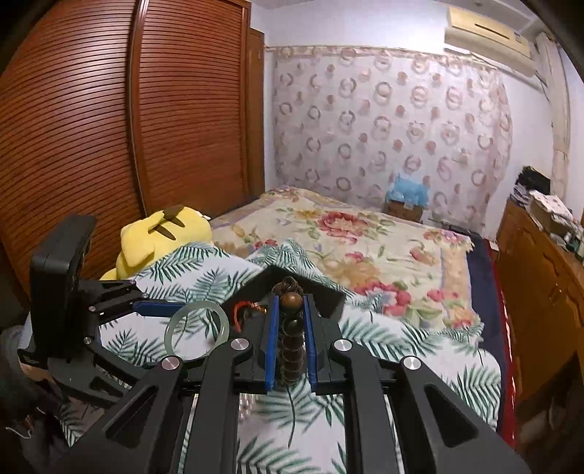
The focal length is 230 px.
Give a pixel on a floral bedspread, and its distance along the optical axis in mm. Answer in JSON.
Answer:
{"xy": [365, 233], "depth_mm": 1122}

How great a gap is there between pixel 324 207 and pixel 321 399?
124.3 cm

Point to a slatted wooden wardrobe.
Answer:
(110, 127)

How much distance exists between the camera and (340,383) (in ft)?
0.214

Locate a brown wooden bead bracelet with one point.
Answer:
(291,300)

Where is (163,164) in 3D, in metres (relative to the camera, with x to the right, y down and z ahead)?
(-0.575, -0.368, 0.855)

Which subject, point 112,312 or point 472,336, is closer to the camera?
point 112,312

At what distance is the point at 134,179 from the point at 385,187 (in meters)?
1.924

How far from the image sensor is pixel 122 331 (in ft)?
0.911

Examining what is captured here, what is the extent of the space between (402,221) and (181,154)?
1.262 meters

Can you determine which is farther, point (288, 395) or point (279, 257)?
point (279, 257)

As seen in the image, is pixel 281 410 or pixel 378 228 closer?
pixel 281 410

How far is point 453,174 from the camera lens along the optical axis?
1482 millimetres

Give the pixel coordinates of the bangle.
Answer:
(197, 330)

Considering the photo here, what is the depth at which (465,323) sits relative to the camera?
56.9 centimetres

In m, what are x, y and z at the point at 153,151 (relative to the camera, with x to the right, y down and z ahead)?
(-0.596, -0.409, 0.780)

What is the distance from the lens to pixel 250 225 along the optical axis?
43.31 inches

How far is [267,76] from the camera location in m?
1.812

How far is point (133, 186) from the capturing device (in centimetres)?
78.4

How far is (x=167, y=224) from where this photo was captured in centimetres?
72.1

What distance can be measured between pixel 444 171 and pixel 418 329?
1839mm
